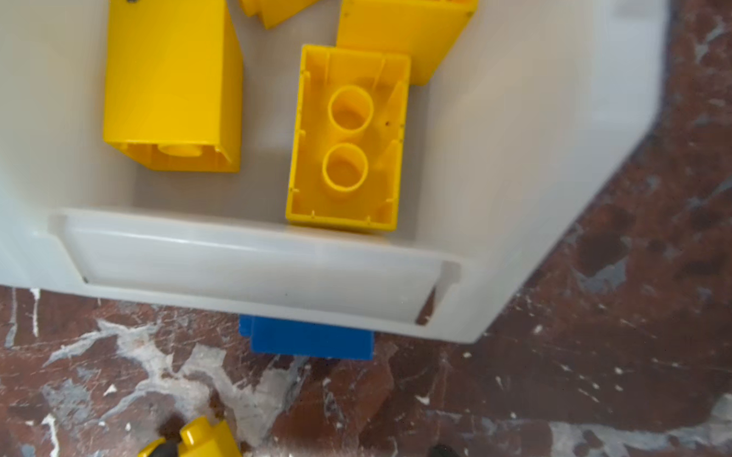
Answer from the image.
Seen from the camera, pixel (585, 265) lies at a depth of fifteen centimetres.
The distance between the lens and pixel (101, 389) is eleven centimetres.
When pixel (9, 213) and pixel (527, 298) are compared by distance to the camera, the closer is pixel (9, 213).
From where the picture was taken, pixel (429, 413) is about thirteen centimetres away.
The segment joining pixel (314, 373) and pixel (527, 298) has a length of eight centimetres.
From where the picture was taken, pixel (314, 373) is about thirteen centimetres away.
